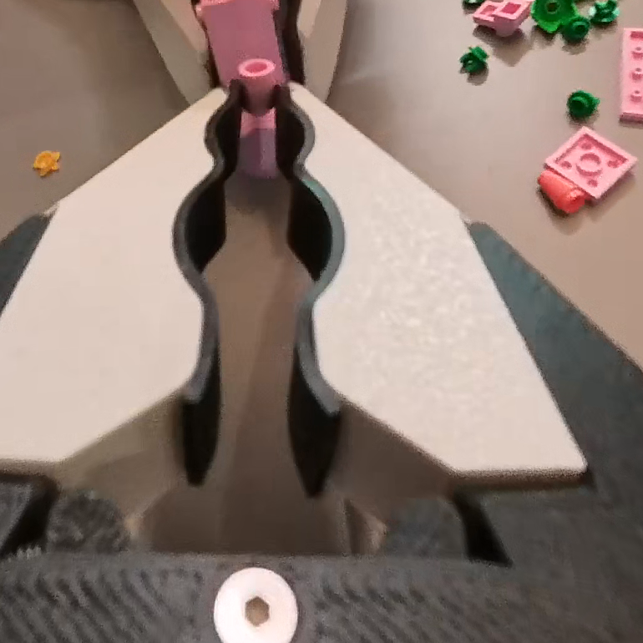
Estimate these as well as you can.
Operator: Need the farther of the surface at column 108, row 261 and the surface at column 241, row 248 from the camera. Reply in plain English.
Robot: The surface at column 241, row 248, it's more distant.
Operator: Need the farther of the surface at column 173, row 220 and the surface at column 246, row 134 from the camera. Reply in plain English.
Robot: The surface at column 246, row 134, it's more distant.
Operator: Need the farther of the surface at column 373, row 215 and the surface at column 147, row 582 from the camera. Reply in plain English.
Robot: The surface at column 373, row 215, it's more distant.
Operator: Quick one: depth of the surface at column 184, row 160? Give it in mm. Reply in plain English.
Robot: It's 101 millimetres away.
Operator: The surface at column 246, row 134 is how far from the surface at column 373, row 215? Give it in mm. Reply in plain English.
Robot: 75 millimetres or so.
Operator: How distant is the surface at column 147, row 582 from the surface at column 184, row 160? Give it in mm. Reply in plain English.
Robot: Somewhere around 63 millimetres.
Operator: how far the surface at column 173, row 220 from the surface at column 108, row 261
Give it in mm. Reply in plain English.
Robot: It comes to 11 millimetres.
